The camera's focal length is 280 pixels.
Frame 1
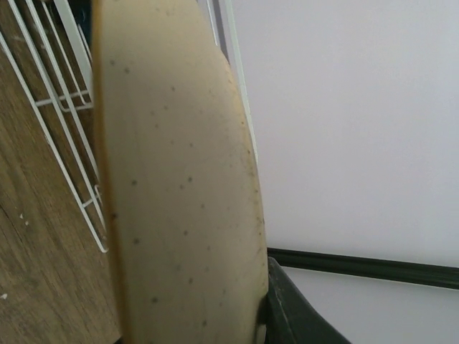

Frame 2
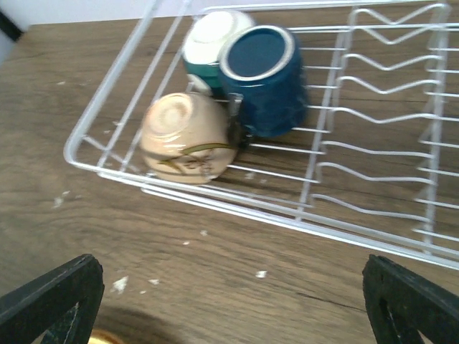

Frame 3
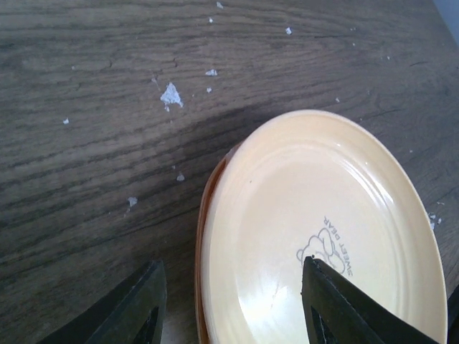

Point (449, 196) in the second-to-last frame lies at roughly 26 cm from the camera.
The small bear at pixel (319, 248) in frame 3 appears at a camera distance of 19 cm.
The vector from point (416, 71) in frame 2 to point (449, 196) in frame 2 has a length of 16 cm.
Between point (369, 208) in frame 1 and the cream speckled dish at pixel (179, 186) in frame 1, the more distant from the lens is point (369, 208) in frame 1.
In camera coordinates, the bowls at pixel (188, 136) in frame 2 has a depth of 28 cm.
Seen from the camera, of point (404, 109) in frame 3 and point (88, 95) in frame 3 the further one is point (404, 109) in frame 3.
